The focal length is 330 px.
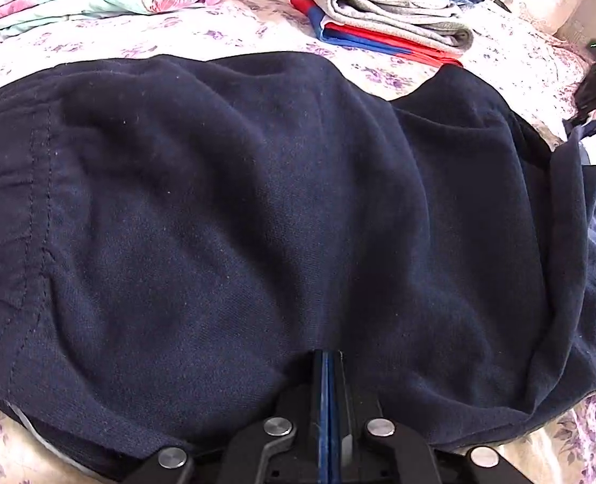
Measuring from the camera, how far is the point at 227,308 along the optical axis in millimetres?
96

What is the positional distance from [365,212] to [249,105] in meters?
0.064

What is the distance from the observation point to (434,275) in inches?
5.34

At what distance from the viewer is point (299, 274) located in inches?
4.24

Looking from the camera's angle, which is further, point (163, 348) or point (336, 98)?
point (336, 98)

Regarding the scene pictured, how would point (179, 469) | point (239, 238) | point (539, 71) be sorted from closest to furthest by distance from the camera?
point (179, 469), point (239, 238), point (539, 71)

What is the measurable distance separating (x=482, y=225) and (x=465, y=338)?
0.067 m

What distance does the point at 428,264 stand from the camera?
13.7 cm

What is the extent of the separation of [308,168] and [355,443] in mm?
88

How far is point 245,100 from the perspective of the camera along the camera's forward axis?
105 mm

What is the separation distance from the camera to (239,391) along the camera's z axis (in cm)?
8.6

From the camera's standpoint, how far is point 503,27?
1.785 feet

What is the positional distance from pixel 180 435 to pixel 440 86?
0.811 feet

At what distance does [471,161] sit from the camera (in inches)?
6.76

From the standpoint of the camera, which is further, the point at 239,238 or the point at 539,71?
the point at 539,71

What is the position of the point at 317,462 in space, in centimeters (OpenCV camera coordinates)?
(0.4, 4.9, 6.2)

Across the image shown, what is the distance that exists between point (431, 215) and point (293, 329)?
0.096m

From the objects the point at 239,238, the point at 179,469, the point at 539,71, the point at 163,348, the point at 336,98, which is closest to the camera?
the point at 179,469

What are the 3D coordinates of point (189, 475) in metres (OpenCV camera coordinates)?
(-0.025, 0.050, 0.057)

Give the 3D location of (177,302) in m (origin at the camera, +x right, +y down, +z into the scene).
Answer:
(-0.035, 0.016, 0.089)

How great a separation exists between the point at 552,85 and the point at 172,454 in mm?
949

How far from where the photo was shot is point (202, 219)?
0.100m

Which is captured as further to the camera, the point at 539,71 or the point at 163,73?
the point at 539,71
